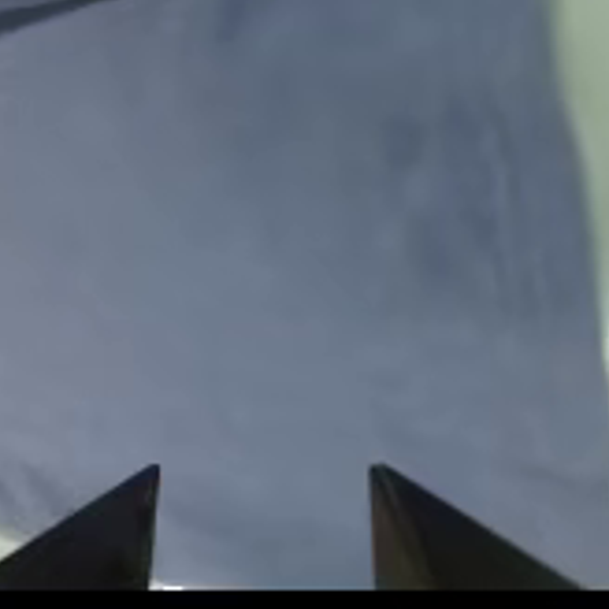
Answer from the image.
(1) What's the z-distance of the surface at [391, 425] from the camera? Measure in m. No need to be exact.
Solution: 0.25 m
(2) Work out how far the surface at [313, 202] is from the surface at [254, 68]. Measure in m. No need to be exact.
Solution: 0.04 m
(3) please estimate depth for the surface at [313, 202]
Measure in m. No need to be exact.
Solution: 0.24 m
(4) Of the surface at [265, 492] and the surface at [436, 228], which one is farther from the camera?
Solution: the surface at [265, 492]
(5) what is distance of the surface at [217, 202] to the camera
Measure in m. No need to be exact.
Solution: 0.26 m
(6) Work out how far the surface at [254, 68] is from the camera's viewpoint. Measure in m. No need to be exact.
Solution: 0.24 m
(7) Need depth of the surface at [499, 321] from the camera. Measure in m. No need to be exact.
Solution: 0.22 m
